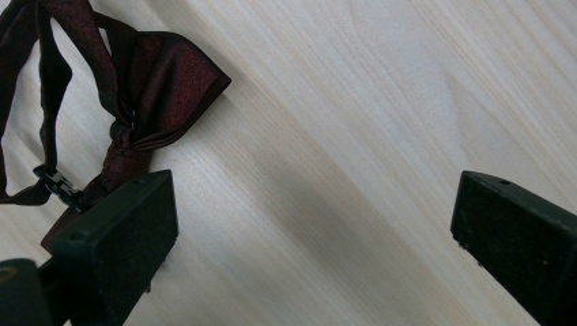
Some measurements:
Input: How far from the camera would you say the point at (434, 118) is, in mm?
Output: 150 mm
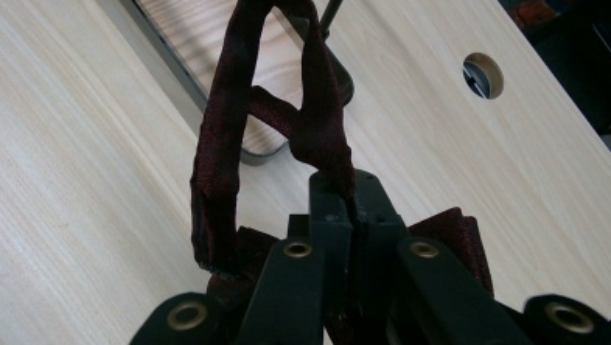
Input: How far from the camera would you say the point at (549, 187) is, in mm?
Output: 324 mm
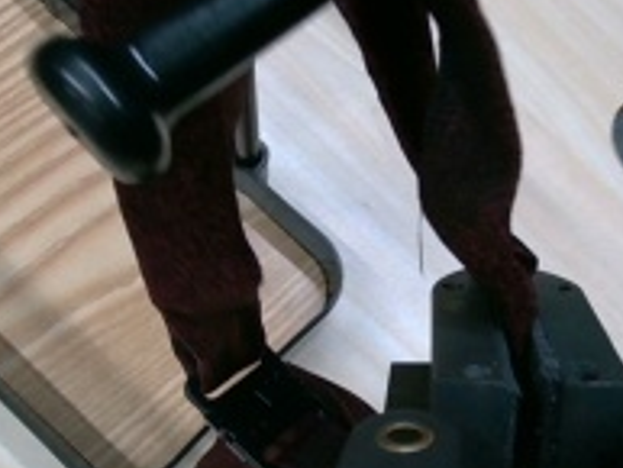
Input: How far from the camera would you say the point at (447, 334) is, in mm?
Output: 89 mm
